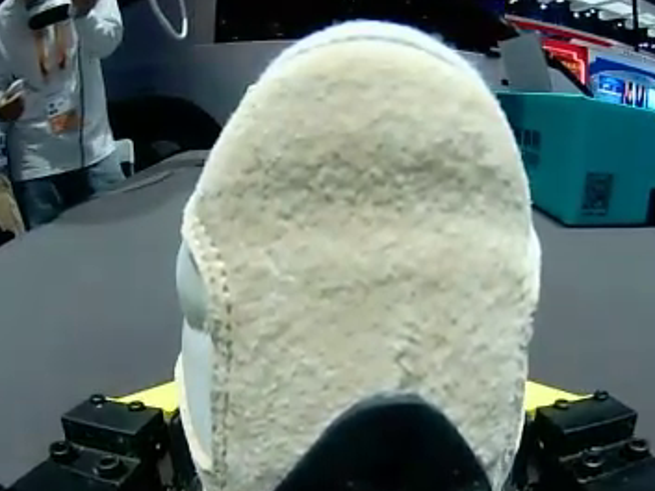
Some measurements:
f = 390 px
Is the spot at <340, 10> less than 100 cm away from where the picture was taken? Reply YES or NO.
NO

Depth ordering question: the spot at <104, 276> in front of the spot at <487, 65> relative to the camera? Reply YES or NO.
YES

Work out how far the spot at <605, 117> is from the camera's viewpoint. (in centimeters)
31.6

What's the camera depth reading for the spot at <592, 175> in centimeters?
34.0

